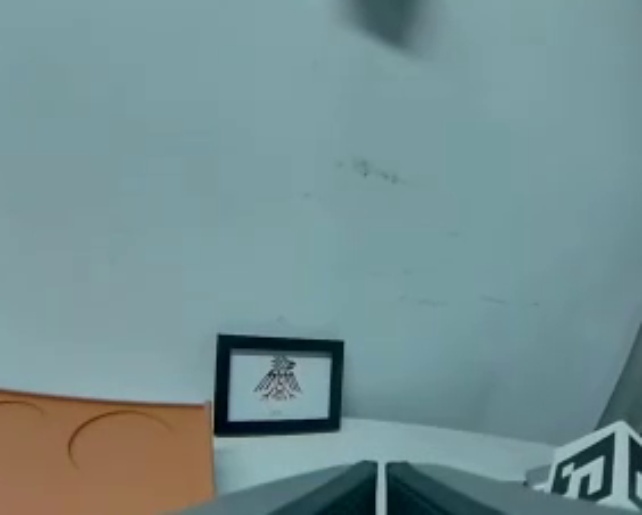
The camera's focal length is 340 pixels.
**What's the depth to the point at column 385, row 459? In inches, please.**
14.0 inches

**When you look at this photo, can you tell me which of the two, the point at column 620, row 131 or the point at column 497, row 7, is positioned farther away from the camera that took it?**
The point at column 620, row 131

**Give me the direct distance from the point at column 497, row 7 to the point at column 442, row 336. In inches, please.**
19.2 inches

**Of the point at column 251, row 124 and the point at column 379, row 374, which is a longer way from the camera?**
The point at column 379, row 374

